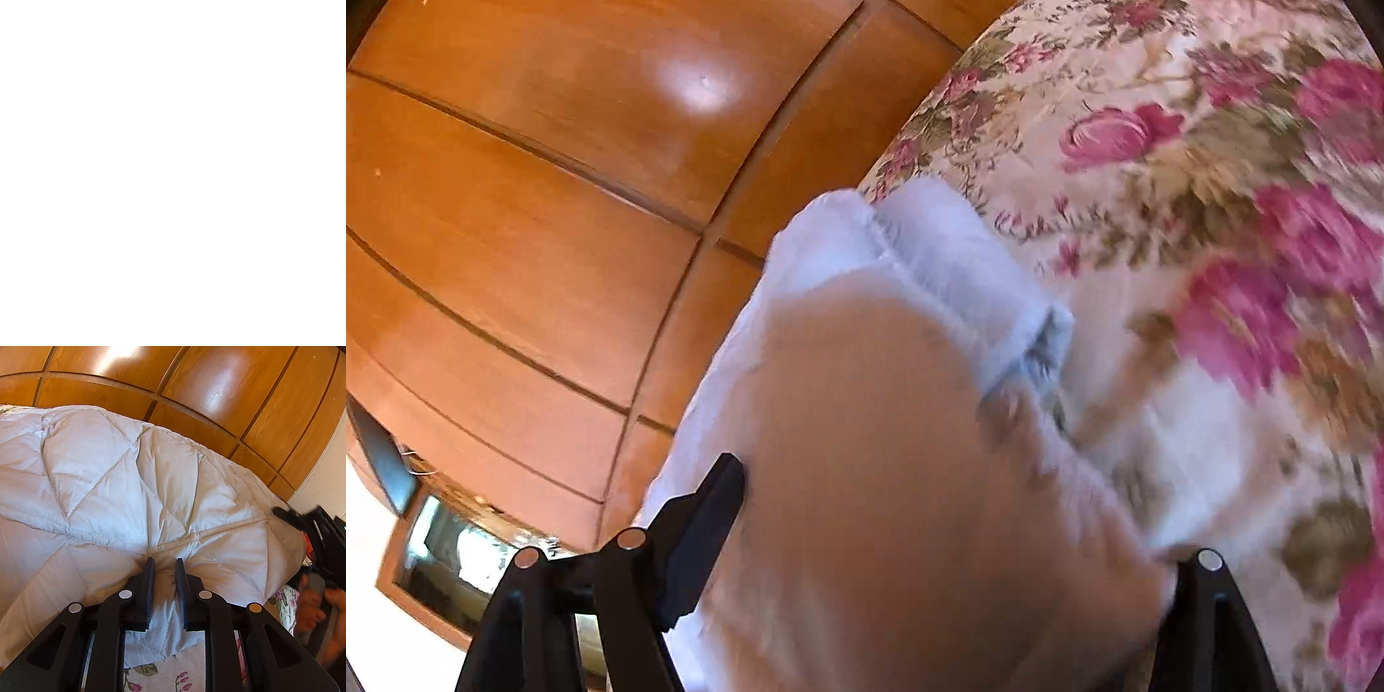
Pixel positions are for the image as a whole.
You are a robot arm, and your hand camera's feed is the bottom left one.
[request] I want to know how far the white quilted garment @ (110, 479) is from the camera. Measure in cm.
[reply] 12.8
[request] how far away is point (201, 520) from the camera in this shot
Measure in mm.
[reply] 142
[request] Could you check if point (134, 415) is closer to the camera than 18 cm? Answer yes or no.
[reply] no
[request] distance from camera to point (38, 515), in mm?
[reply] 87
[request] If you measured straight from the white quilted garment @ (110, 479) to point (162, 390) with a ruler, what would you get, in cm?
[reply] 47.1
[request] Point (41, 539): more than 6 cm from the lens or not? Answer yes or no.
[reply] yes
